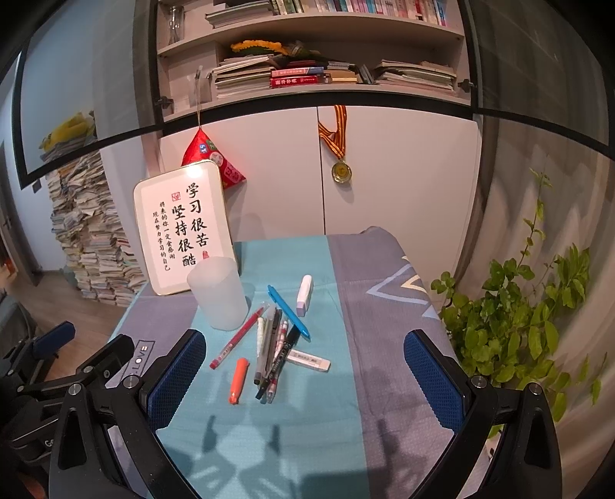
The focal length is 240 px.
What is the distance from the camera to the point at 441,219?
2.343ft

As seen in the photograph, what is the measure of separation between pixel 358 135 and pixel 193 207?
474 millimetres

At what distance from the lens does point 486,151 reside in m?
0.551

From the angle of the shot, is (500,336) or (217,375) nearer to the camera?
(217,375)

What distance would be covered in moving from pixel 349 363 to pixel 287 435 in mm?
123

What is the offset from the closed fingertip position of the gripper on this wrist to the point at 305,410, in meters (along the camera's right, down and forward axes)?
(-0.001, 0.136, 0.106)

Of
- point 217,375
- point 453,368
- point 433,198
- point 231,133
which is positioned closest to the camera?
point 453,368

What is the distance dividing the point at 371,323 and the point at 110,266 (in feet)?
4.296

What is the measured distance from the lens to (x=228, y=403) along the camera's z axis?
24.3cm

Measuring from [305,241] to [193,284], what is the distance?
1.002 ft

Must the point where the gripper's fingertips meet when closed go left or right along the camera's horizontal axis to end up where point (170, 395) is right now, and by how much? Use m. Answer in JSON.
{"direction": "left", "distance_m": 0.052}

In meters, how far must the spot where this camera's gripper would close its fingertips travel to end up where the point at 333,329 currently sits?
0.219

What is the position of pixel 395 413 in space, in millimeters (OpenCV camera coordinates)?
(103, 174, 218)

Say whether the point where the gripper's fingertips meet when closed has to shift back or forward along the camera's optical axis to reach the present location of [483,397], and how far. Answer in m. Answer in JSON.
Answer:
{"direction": "back", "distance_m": 0.076}

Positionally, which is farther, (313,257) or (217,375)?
(313,257)

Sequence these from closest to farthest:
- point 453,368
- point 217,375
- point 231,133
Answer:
point 453,368
point 217,375
point 231,133

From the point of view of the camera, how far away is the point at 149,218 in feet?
1.278

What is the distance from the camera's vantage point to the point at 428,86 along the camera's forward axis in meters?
0.552

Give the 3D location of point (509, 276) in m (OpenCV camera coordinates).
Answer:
(0.452, 0.033, 0.380)

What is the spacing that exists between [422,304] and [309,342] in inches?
7.70

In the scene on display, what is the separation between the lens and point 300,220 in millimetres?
751

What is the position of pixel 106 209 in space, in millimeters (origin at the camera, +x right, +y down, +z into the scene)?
(-886, -234, 756)

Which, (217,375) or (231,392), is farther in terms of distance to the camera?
(217,375)

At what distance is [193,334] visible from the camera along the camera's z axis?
9.6 cm

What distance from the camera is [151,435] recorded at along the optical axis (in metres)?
0.042

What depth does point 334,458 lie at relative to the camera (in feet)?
0.598

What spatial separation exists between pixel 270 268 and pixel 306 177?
33.6cm
